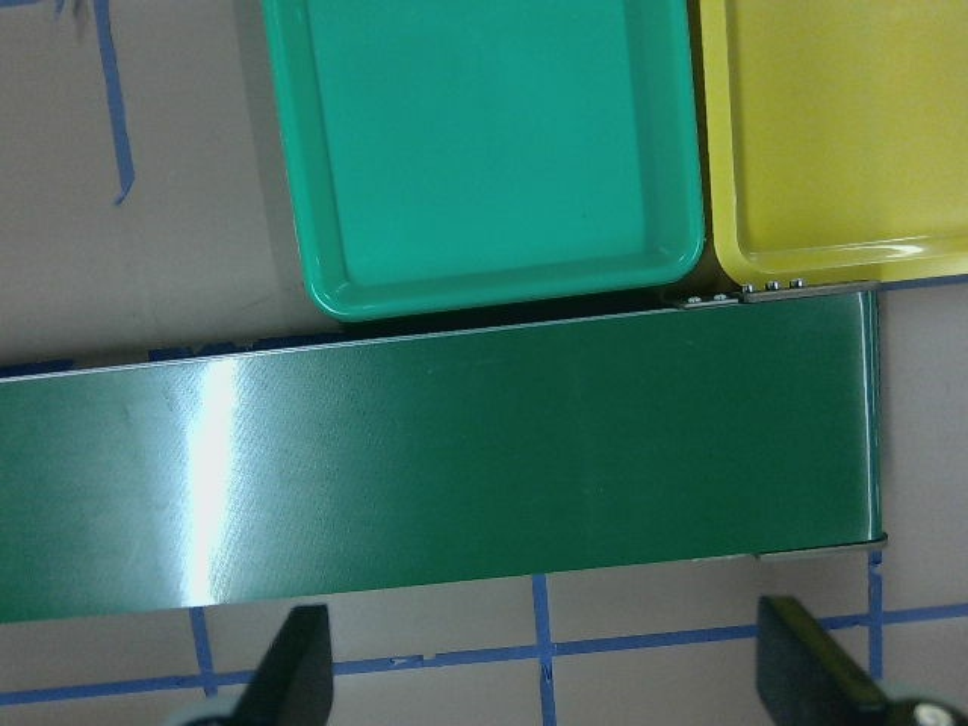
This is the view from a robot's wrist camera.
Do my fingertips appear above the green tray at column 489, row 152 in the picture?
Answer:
No.
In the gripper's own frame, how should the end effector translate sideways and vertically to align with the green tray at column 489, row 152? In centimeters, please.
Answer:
Left 1.1 centimeters, then up 16.0 centimeters.
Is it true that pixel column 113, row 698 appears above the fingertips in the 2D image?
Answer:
No.
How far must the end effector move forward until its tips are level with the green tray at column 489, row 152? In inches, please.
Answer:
Approximately 12.3 inches.
